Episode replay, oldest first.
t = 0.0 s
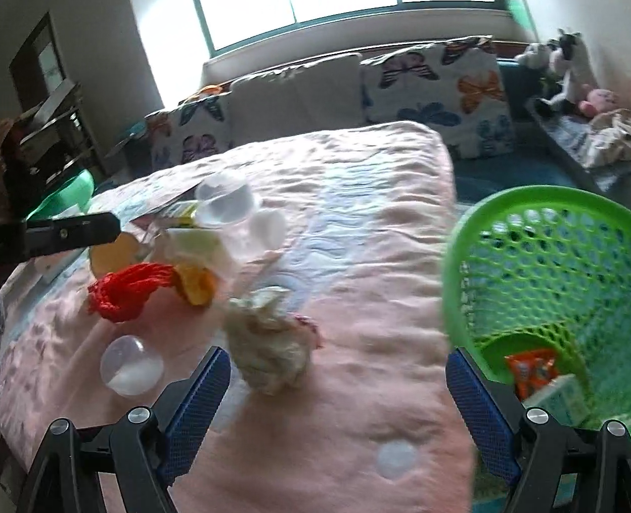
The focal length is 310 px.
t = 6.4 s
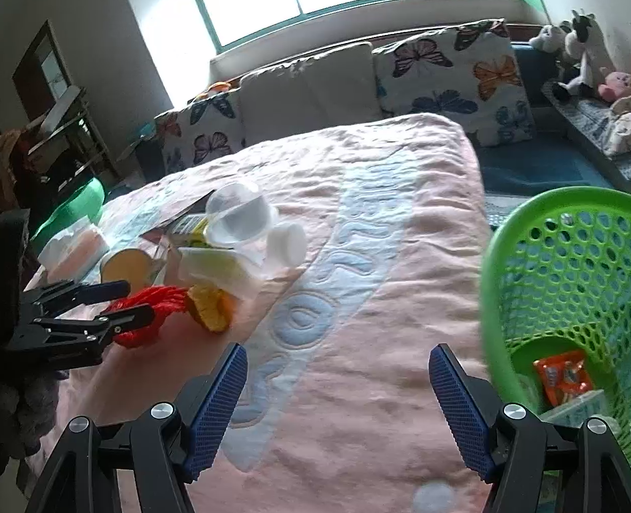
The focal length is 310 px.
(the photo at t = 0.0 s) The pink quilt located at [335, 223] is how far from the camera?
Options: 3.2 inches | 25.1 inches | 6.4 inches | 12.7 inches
12.7 inches
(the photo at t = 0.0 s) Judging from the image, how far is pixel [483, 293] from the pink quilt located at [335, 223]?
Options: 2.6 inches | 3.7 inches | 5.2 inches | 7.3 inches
7.3 inches
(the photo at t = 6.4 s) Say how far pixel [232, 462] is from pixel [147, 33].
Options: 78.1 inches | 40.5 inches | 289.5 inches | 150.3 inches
78.1 inches
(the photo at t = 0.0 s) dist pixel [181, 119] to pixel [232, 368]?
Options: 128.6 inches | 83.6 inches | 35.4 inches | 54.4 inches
54.4 inches
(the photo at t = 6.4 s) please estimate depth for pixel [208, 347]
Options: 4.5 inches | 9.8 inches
9.8 inches
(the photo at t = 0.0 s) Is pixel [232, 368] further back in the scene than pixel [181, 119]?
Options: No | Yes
No
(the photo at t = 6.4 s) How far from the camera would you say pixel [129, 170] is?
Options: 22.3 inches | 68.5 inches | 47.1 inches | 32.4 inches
68.5 inches
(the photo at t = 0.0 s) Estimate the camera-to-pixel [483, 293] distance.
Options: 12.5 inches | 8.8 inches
12.5 inches
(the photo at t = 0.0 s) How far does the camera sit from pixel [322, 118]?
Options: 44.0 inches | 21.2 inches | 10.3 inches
44.0 inches
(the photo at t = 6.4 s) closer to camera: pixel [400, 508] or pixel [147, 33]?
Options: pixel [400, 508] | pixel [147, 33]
pixel [400, 508]
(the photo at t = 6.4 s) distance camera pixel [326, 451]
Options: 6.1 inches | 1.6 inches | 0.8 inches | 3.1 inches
6.1 inches
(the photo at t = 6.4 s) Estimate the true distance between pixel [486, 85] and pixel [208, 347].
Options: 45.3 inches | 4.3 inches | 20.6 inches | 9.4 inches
45.3 inches
